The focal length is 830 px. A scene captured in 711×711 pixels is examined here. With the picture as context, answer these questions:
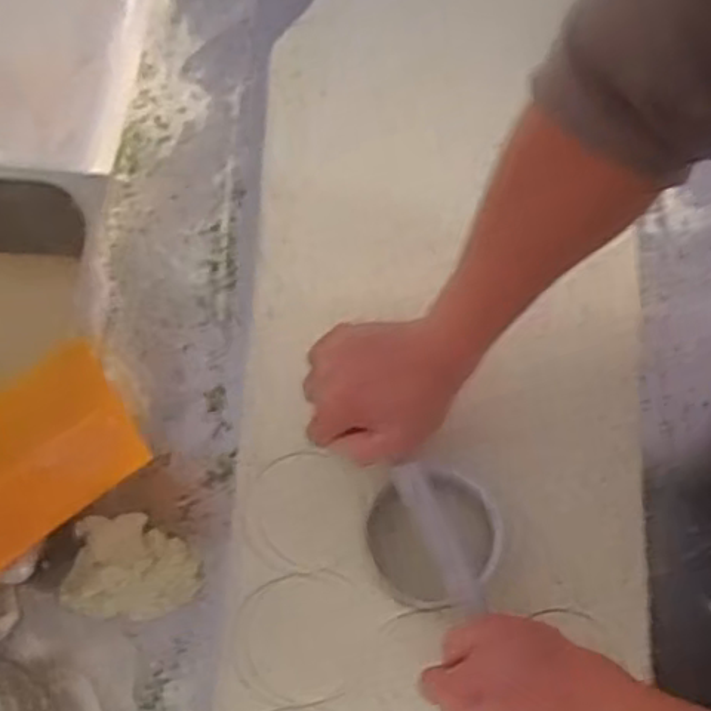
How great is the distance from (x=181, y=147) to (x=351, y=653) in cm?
49.5

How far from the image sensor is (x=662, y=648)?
62.5 cm

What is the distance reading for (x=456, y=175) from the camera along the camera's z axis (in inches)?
31.10

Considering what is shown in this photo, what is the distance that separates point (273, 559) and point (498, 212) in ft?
1.091

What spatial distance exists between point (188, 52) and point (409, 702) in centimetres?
64.4

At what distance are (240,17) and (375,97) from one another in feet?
0.562

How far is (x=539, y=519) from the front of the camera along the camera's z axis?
2.127ft

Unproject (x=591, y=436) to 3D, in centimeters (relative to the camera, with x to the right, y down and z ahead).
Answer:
(19.5, 6.8, 66.5)

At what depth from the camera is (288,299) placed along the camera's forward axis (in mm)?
744

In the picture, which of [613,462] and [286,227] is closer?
[613,462]

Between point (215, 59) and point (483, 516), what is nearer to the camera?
point (483, 516)

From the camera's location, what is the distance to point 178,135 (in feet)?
2.735

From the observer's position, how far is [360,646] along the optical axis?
0.622 m

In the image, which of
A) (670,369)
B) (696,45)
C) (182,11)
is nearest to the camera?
(696,45)

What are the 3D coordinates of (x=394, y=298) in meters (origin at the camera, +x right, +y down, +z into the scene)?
(0.037, -0.046, 0.743)

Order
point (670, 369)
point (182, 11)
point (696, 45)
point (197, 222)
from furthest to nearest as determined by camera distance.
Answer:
1. point (182, 11)
2. point (197, 222)
3. point (670, 369)
4. point (696, 45)

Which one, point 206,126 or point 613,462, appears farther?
point 206,126

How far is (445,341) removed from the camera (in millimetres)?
561

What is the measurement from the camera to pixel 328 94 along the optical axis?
82.7 cm

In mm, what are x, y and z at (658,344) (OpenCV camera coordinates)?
(267, -7, 719)

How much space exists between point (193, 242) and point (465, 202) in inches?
9.90

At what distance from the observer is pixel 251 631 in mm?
641

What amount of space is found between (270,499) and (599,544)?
0.270m
